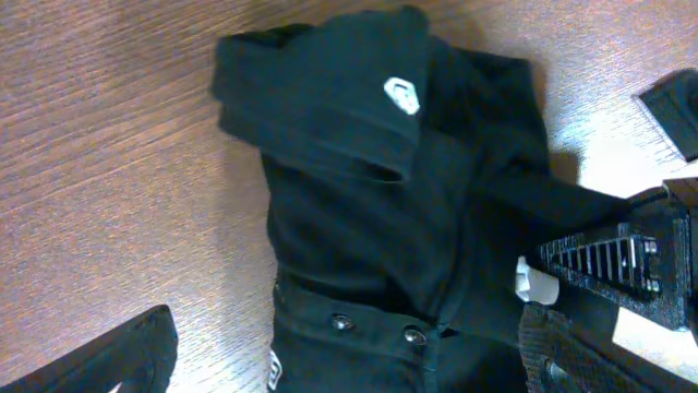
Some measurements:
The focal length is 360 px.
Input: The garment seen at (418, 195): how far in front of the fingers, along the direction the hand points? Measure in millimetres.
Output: 123 millimetres.
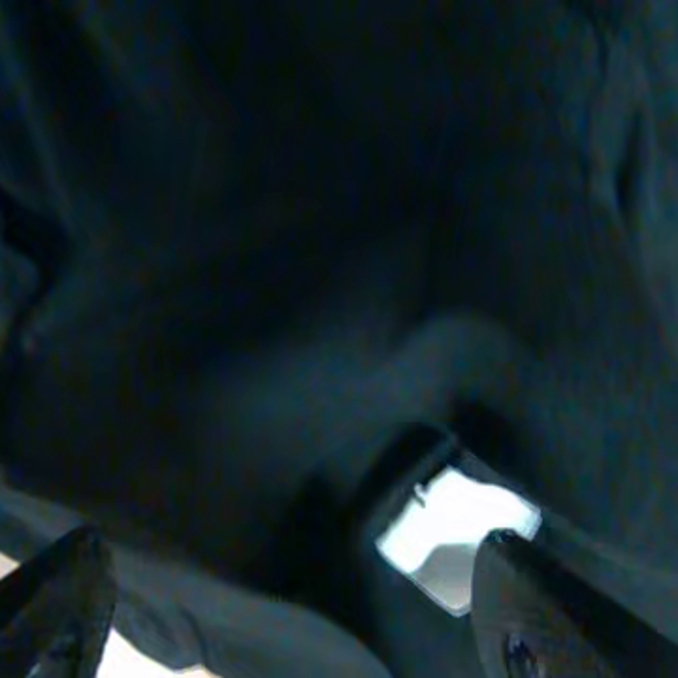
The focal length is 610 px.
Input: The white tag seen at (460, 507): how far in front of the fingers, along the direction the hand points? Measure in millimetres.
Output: 38 millimetres.
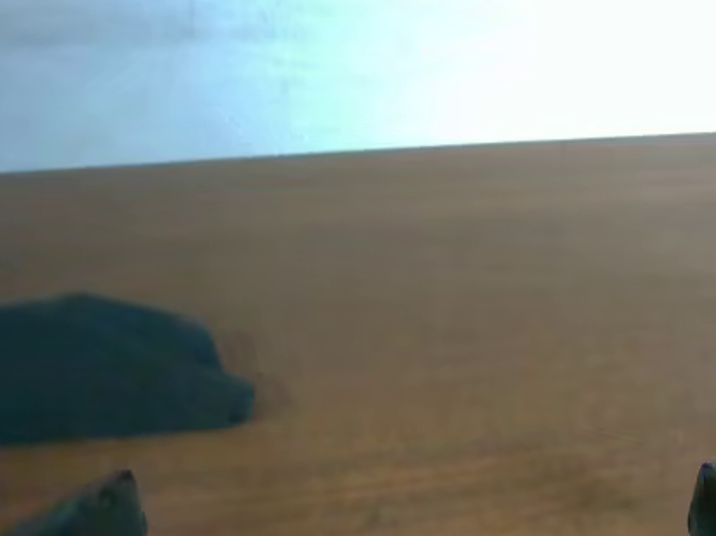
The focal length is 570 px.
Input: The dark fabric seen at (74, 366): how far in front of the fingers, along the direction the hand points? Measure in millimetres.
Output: 177 millimetres.
